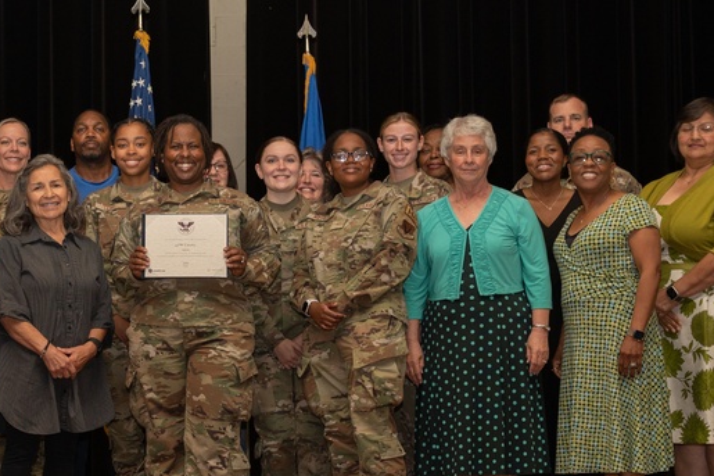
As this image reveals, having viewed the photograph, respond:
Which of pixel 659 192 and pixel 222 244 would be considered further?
pixel 659 192

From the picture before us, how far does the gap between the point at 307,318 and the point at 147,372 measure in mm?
633

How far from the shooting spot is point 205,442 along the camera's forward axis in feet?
15.4

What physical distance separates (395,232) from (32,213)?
1.28 metres

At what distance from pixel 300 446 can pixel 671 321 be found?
148 cm

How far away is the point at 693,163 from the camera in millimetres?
5373

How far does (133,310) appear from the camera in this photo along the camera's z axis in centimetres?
490

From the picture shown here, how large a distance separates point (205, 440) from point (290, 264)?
80 centimetres

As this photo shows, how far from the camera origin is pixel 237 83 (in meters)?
7.89

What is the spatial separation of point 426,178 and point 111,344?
54.1 inches

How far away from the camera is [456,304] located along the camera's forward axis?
486cm

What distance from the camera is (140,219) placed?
4.83m

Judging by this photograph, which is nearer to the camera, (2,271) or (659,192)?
(2,271)

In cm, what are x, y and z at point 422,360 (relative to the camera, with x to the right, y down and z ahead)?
(23, 44, 490)

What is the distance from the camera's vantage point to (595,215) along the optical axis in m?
4.96

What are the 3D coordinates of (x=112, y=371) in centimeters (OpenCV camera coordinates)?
(-94, 51, 522)

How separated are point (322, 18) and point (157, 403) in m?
3.33

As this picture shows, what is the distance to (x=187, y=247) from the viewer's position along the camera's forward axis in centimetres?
471

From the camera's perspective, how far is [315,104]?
23.1ft

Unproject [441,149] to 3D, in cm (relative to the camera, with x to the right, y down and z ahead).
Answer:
(30, -32, 496)
